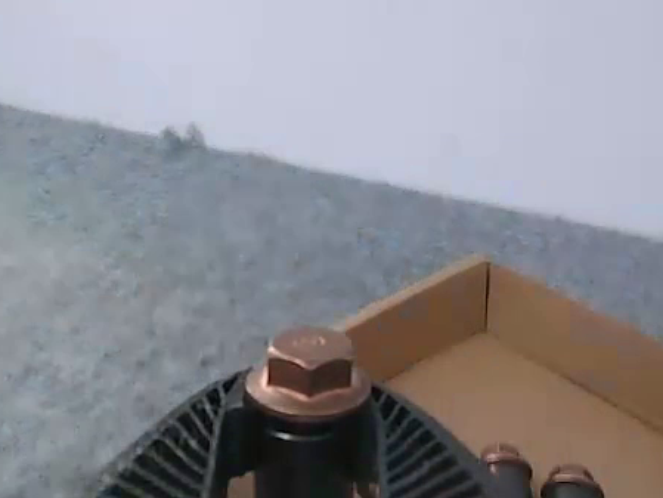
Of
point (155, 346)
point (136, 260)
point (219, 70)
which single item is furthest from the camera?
point (219, 70)

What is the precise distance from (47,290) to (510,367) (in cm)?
24.1

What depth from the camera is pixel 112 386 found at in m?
0.295

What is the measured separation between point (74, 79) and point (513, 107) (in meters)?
0.376

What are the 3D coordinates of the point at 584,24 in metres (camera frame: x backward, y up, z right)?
(-0.374, 0.127, 0.142)

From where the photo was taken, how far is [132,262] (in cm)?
38.1

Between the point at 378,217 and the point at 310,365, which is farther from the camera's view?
the point at 378,217

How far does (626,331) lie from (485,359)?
0.206 ft

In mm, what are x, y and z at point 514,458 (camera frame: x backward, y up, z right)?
(-225, -71, 62)

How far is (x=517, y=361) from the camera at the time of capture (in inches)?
11.71

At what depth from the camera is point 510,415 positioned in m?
0.270

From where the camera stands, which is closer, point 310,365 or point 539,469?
point 310,365

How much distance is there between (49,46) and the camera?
575 millimetres

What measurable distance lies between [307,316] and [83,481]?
126 millimetres

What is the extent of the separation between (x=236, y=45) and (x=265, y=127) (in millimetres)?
62

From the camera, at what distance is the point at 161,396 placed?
0.948ft

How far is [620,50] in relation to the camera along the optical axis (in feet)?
1.216

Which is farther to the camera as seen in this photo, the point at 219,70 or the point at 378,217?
the point at 219,70

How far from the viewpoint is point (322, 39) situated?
17.82 inches

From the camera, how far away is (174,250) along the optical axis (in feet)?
1.287

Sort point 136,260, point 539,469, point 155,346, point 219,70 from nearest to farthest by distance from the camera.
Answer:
point 539,469 → point 155,346 → point 136,260 → point 219,70

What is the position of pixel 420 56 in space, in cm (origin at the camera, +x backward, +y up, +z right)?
(-42.6, 12.3, 5.7)
